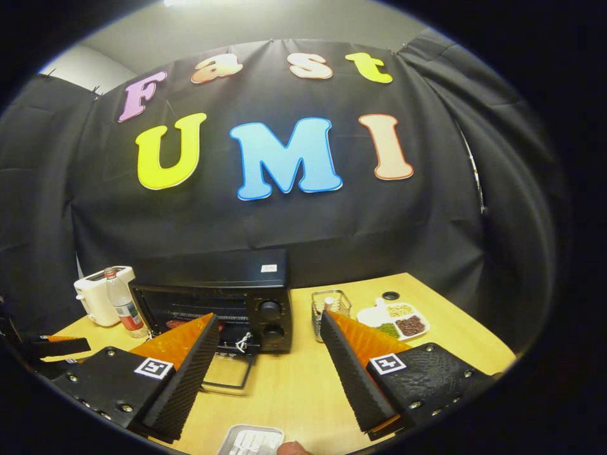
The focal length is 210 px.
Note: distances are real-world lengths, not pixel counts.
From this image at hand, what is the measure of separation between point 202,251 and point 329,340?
64.1 cm

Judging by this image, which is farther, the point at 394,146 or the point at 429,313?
the point at 394,146

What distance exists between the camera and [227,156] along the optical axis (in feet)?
2.02

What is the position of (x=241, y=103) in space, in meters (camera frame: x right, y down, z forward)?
(-0.203, -0.533, 0.602)

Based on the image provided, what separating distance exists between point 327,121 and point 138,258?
92.4 centimetres

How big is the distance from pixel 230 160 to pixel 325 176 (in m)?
0.32

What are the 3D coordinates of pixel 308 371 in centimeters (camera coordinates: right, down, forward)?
(2.4, 27.8, 26.6)

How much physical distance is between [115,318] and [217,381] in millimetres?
392

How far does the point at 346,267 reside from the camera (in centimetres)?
66.2

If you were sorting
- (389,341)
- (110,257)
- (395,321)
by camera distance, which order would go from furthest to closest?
(110,257)
(395,321)
(389,341)

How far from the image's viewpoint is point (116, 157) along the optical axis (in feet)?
1.72

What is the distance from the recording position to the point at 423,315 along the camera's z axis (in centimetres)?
37.1

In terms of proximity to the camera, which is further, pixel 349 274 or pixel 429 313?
pixel 349 274

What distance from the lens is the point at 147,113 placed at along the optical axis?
0.55 metres

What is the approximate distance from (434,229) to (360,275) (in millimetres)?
353

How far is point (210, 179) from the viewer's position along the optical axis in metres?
0.62

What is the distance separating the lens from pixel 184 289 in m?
0.28

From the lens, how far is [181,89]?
0.56m

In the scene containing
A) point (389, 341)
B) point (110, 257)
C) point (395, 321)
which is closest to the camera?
point (389, 341)

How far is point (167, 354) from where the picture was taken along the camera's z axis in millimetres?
66

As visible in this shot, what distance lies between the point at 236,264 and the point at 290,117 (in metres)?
0.58

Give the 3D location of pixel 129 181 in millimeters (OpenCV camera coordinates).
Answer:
(-656, -216, 548)

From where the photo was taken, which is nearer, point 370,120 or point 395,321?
point 395,321
